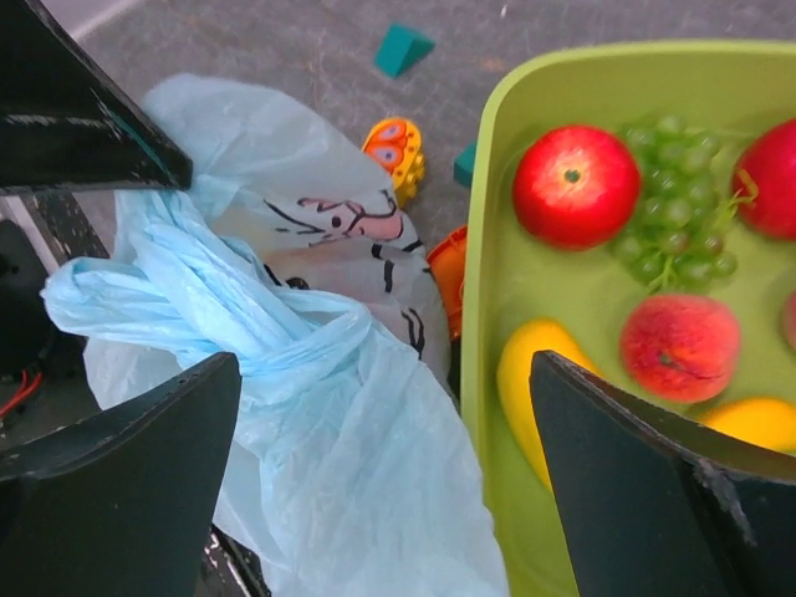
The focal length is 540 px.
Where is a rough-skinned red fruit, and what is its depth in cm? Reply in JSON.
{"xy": [679, 347], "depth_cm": 28.9}
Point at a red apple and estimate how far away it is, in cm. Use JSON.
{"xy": [575, 185], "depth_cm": 30.9}
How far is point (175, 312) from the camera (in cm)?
20.0
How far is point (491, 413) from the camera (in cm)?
32.9
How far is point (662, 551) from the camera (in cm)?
7.8
